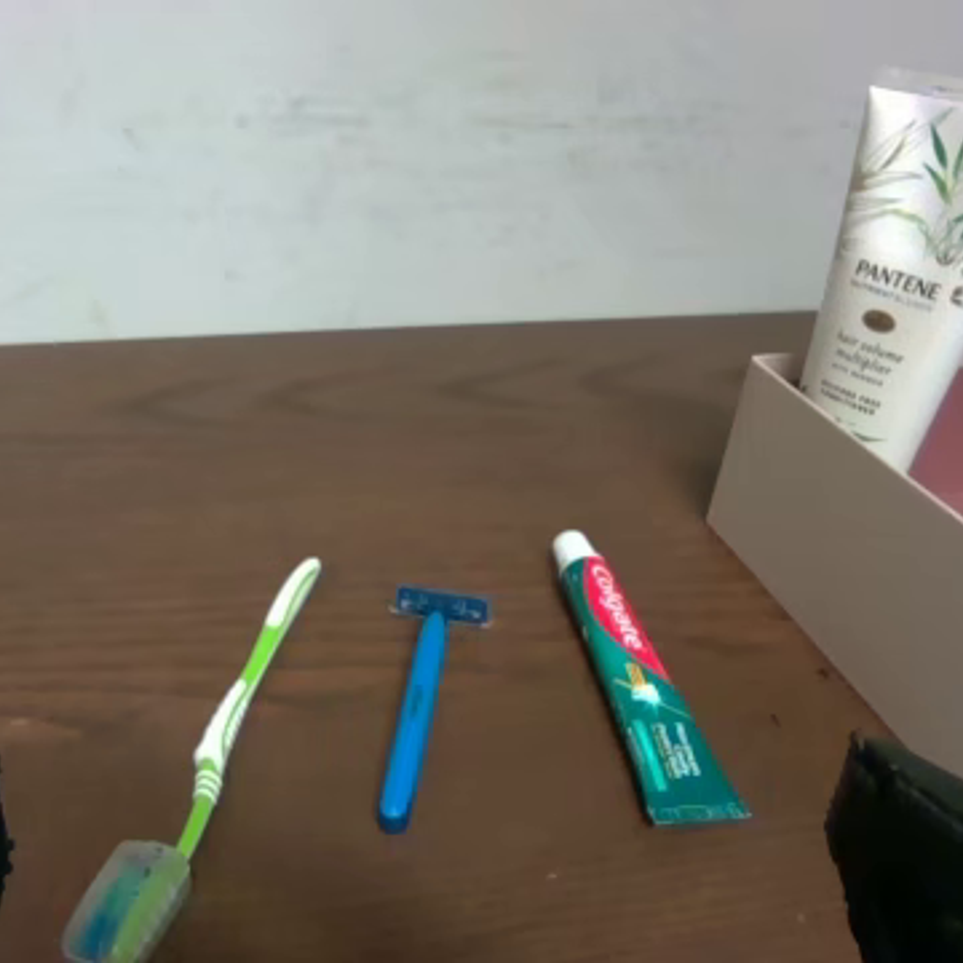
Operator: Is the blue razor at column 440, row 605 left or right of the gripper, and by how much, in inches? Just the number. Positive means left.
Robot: -0.6
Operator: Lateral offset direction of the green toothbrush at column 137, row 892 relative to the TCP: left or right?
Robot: left
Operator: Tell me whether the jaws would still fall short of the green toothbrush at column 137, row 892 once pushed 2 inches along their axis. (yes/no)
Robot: yes
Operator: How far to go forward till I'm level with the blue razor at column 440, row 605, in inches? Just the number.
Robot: 9.2
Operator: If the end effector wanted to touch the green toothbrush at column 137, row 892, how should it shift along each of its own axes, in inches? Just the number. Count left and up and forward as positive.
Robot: [3.0, -5.6, 3.9]
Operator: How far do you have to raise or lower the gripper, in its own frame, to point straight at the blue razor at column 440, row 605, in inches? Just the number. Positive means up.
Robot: -5.3
